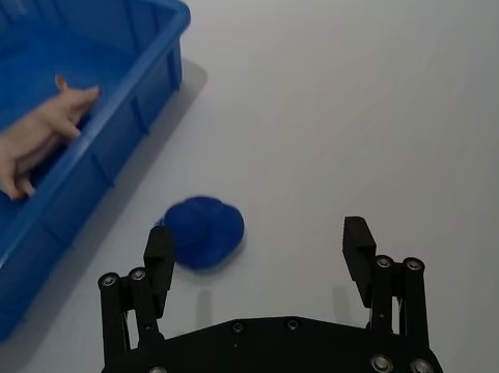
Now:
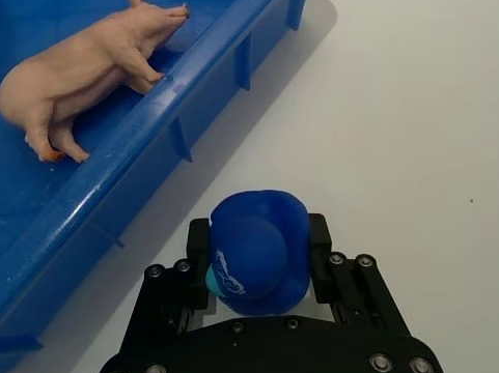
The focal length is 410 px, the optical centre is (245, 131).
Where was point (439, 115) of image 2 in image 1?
[279, 131]
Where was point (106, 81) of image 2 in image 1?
[49, 143]
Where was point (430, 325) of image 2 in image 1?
[280, 262]
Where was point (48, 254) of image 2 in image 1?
[26, 235]
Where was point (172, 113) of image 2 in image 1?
[88, 153]
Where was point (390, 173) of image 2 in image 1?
[249, 173]
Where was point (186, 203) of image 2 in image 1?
[115, 214]
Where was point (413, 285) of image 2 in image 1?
[268, 240]
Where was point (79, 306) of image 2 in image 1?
[48, 292]
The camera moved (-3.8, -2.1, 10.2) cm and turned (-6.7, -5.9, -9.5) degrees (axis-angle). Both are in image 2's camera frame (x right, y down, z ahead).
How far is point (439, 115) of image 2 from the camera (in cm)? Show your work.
Match in image 1: (279, 131)
Lens distortion: small
Without the rotation = (279, 131) rotated by (6.7, 5.9, 9.5) degrees = (326, 92)
Shift in x = 326 - 439 = -113 px
Pixels from centre = 326 - 245 = 81 px
Depth = (focal length * move right - pixels from centre * move ahead) / shift = (410 * (-3.8) - 81 * 10.2) / (-113) = (-1558 - 826.2) / (-113) = -2384.2 / (-113) = 21.1 cm
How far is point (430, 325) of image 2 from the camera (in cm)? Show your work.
Match in image 1: (280, 262)
Lens distortion: small
Without the rotation = (280, 262) rotated by (6.7, 5.9, 9.5) degrees = (303, 219)
Shift in x = 303 - 430 = -127 px
Pixels from centre = 303 - 245 = 58 px
Depth = (focal length * move right - pixels from centre * move ahead) / shift = (410 * (-3.8) - 58 * 10.2) / (-127) = (-1558 - 591.6) / (-127) = -2149.6 / (-127) = 16.9 cm
